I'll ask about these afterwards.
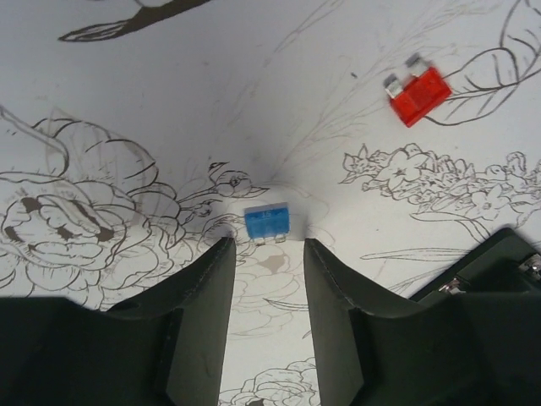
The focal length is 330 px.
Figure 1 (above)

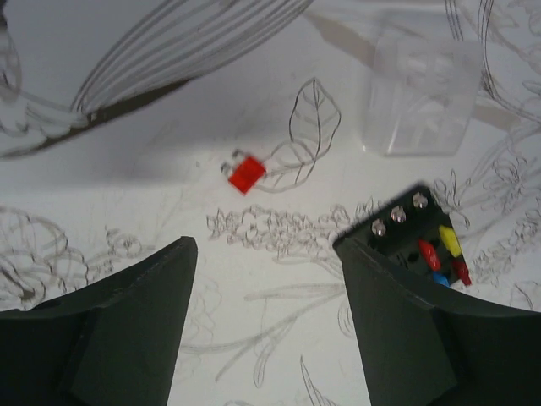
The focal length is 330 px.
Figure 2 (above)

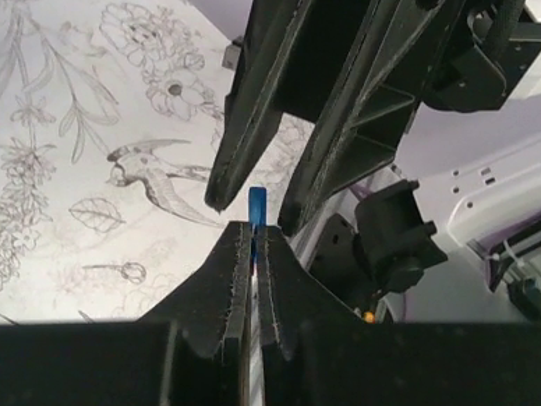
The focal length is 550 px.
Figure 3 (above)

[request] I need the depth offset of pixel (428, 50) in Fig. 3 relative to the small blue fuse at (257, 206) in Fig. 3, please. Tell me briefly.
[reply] Around 3.0 cm, I think.
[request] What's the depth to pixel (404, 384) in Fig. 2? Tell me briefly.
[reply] Roughly 7.8 cm from the viewpoint.
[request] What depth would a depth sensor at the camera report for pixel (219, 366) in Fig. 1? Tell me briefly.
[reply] Depth: 11.2 cm.
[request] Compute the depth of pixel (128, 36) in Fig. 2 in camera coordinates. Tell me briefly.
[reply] Roughly 14.4 cm from the viewpoint.
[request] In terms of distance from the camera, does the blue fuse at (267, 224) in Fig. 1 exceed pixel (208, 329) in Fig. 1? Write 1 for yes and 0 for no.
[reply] 1
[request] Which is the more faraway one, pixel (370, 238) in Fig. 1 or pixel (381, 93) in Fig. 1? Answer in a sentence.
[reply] Pixel (370, 238) in Fig. 1, it's more distant.
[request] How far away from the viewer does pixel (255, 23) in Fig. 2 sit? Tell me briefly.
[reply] Looks like 15.3 cm.
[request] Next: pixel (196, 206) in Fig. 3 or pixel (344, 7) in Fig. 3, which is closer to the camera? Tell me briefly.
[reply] Pixel (344, 7) in Fig. 3, by the look of it.
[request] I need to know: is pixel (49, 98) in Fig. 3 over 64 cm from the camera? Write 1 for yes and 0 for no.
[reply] 0
